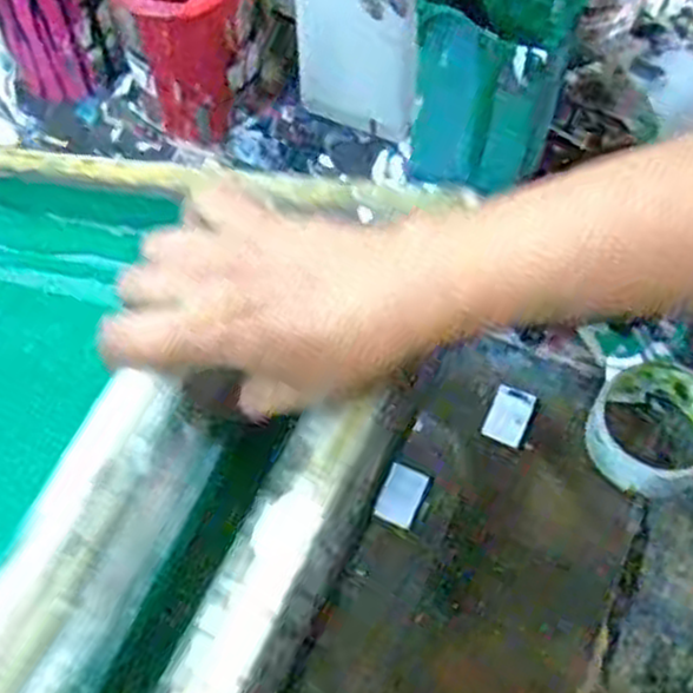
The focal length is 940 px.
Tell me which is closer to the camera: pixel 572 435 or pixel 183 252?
pixel 183 252

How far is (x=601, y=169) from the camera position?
39.2 centimetres

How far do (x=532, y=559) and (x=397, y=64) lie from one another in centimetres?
37.3

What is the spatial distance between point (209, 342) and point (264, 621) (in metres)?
0.13

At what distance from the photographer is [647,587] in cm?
64.6

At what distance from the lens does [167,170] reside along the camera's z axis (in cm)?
61.0

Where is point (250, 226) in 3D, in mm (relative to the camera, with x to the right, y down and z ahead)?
(-42, -53, 408)

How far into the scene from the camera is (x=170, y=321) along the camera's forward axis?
39.0 centimetres

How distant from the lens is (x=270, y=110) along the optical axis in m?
0.80

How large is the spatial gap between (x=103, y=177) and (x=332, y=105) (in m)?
0.23

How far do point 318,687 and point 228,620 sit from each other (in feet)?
0.74

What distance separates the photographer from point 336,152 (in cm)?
78.5

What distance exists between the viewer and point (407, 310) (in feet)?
1.26

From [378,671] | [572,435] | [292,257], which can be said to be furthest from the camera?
[572,435]

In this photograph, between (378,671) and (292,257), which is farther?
(378,671)

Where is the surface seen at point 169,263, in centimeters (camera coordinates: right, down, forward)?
(-7.9, -3.7, 41.1)

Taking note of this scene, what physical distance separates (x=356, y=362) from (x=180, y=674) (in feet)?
0.50

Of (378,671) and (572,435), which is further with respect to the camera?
(572,435)

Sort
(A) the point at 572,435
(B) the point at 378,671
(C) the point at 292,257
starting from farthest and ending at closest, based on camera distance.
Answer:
1. (A) the point at 572,435
2. (B) the point at 378,671
3. (C) the point at 292,257

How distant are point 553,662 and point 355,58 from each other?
0.46m

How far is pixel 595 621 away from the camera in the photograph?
640 mm

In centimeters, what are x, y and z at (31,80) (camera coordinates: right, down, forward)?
(-28.7, -24.2, 83.0)

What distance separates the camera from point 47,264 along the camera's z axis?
0.66m
